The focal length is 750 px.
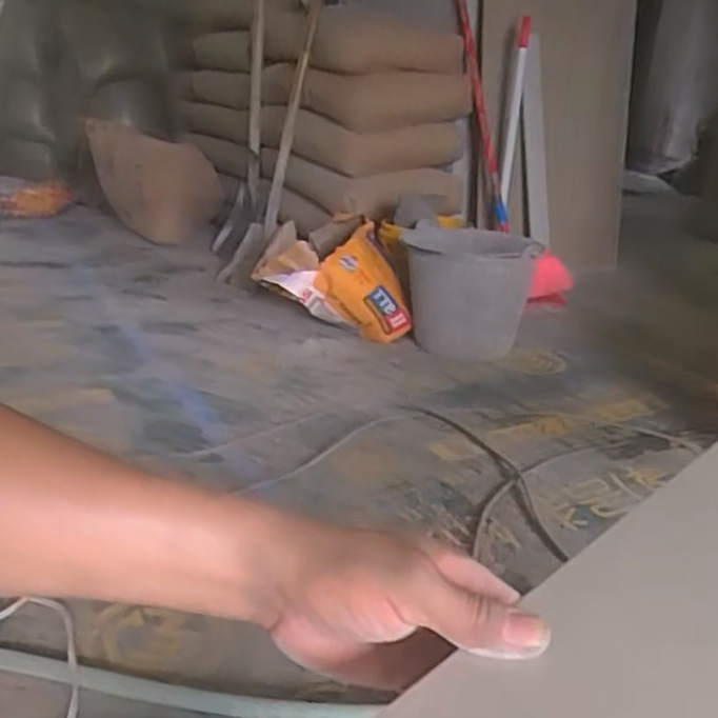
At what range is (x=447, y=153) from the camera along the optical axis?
6.913ft

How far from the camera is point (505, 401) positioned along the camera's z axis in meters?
1.48

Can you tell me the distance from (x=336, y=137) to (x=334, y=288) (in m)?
0.62

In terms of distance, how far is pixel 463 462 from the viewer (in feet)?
3.99

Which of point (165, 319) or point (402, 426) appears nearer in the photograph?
point (402, 426)

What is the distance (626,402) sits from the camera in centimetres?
151.3

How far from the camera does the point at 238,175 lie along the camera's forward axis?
8.336 ft

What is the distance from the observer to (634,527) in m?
0.43

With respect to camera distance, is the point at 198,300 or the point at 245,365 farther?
the point at 198,300

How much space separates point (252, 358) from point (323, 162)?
0.78 metres

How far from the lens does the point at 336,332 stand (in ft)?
5.88

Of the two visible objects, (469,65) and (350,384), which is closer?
(350,384)

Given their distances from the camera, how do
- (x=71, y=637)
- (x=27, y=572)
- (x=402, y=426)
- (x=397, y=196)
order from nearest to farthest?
(x=27, y=572) → (x=71, y=637) → (x=402, y=426) → (x=397, y=196)

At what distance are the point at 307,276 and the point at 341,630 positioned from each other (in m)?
1.39

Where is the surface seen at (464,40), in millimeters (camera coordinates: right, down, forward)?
(283, -853, 2009)

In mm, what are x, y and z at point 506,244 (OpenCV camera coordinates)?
(337, -260, 1707)

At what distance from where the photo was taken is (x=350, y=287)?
172.3 cm

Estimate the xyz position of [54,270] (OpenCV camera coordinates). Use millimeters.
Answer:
(-898, -262, 2210)

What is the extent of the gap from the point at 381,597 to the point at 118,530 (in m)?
0.12

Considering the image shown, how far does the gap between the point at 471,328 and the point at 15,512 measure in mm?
1459

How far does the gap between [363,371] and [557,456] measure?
48.1 cm

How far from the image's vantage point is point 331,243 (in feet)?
6.23

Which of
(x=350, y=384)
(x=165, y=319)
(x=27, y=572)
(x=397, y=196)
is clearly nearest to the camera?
(x=27, y=572)
